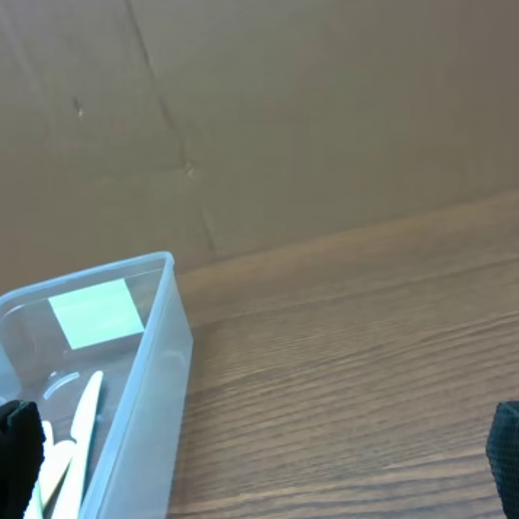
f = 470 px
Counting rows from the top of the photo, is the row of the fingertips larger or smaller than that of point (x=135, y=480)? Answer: The row number is smaller for the fingertips.
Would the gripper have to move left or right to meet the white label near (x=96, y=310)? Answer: Relative to the gripper, the white label near (x=96, y=310) is on the left.
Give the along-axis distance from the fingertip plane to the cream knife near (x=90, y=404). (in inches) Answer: Projected onto the approach axis, the distance from the fingertips to the cream knife near (x=90, y=404) comes to 10.2in.
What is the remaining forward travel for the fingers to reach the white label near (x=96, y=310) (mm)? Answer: Moving straight along its axis, the tool tip reaches the level of the white label near (x=96, y=310) after 334mm.
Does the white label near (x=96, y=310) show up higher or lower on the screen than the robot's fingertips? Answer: The white label near (x=96, y=310) is higher in the photo.
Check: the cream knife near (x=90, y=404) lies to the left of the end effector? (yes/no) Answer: yes
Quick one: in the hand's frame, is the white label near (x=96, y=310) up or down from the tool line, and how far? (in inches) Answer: In the gripper frame, the vertical correction needed to align with the white label near (x=96, y=310) is 6.9in down.
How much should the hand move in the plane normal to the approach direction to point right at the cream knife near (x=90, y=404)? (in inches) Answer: In the end effector's frame, pointing the fingers straight at the cream knife near (x=90, y=404) calls for a shift of 6.1in left and 9.0in down.
